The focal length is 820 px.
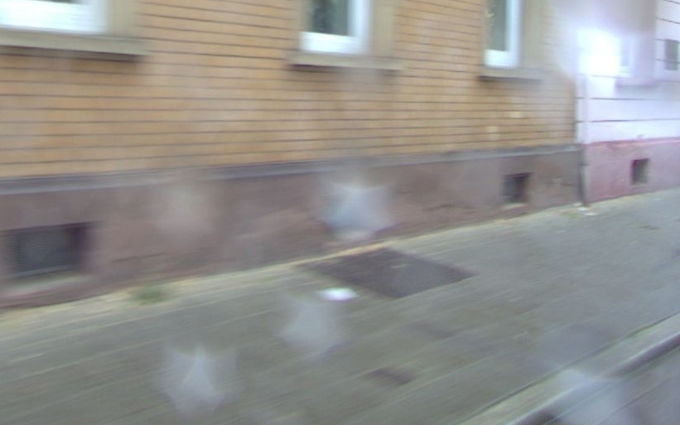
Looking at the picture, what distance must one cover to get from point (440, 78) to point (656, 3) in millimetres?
5791

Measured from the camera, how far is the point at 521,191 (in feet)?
31.6

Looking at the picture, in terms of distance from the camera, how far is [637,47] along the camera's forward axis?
12508 millimetres

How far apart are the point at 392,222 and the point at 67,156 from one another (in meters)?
3.38

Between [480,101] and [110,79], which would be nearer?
[110,79]

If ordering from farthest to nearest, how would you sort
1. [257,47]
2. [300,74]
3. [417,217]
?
1. [417,217]
2. [300,74]
3. [257,47]

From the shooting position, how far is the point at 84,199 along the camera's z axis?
4.74 metres

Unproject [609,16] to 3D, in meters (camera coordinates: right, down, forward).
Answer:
(3.31, -2.40, 11.00)

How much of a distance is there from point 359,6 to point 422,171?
1.54 metres

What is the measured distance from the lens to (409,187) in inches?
298

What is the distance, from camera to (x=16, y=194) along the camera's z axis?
14.3ft

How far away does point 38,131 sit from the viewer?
455cm

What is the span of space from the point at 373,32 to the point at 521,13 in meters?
3.02

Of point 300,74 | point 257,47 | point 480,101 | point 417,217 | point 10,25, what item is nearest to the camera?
point 10,25

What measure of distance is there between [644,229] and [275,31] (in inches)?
195

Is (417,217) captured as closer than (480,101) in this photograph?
Yes

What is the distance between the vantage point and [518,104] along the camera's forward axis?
9.33m

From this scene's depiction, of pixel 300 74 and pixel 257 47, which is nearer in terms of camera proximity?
pixel 257 47

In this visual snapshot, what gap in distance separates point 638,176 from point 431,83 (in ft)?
17.5

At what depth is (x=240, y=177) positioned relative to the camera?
5844 mm

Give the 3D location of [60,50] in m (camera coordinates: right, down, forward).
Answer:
(-1.64, -0.90, 4.61)

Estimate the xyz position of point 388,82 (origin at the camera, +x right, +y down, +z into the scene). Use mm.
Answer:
(410, -1087, 7304)

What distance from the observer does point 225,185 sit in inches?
224
